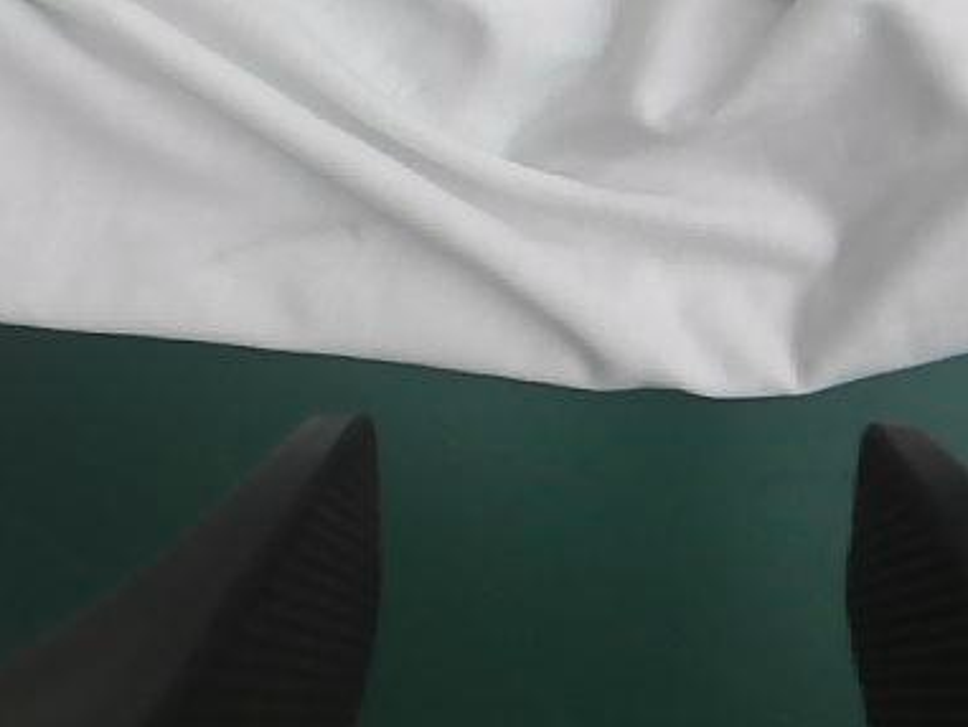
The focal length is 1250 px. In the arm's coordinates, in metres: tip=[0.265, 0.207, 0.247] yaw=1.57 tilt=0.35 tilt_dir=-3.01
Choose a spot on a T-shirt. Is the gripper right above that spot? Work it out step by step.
T-shirt: at (504, 39)
Going straight down, the gripper lands at: (638, 323)
Offset right in the picture ≈ -0.031 m
Offset up in the picture ≈ 0.062 m
Picture right, in the arm's axes = (cos(yaw), sin(yaw)) = (cos(1.57), sin(1.57)) = (0.001, 1.000)
Picture up, in the arm's axes = (-sin(yaw), cos(yaw)) = (-1.000, 0.001)
Move = offset right * picture right + offset up * picture up = -0.031 * (0.001, 1.000) + 0.062 * (-1.000, 0.001) = (-0.062, -0.031) m
New position = tip + move = (0.265, 0.207) + (-0.062, -0.031) = (0.203, 0.176) m
Length of the move = sqrt((-0.062)^2 + (-0.031)^2) = 0.069 m
Lined up (within 0.02 m)? 0.069 >= 0.02, so no
